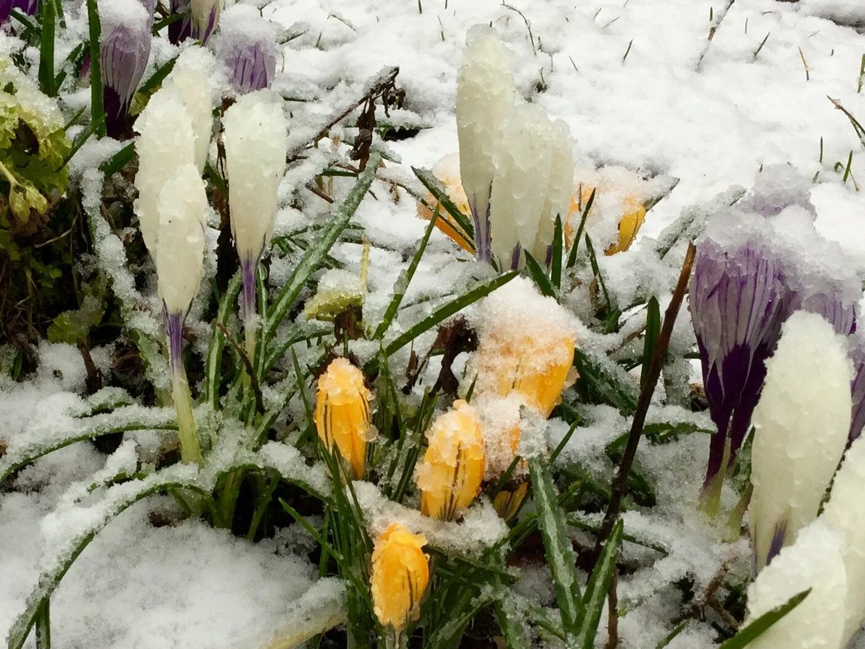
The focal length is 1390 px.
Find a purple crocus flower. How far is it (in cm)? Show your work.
Position in the image: (735, 322)
Edge pixels: (713, 484), (742, 212)
Size in the image = sqrt((742 - 713)^2 + (484 - 212)^2) = 274 px
True size: about 7.0 cm
Distance from the camera = focal length * true size / size in the image = 1390 * 7.0 / 274 = 35.5 cm
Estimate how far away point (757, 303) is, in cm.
35.2
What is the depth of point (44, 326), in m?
0.525
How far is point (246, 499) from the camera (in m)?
0.475
